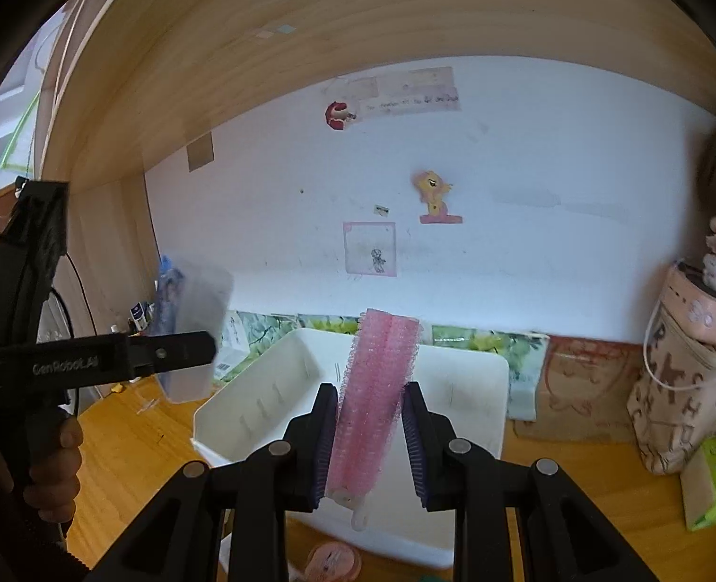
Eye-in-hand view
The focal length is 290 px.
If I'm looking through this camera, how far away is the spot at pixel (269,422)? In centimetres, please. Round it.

36 cm or so.

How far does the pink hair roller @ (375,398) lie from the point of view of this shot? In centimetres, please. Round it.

Roughly 11 cm.

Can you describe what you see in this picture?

A black gripper holds a pink, bristly cylinder in front of a white bin on a wooden desk, with another gripper at the left holding a translucent item and stickers on the white wall behind.

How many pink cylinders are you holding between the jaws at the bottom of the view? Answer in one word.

One

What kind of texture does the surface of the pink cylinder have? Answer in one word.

Bristly

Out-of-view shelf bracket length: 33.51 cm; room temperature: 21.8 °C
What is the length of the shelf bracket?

The shelf bracket is 33.51 cm long.

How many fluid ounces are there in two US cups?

There are 16 US fluid ounces in two US cups.

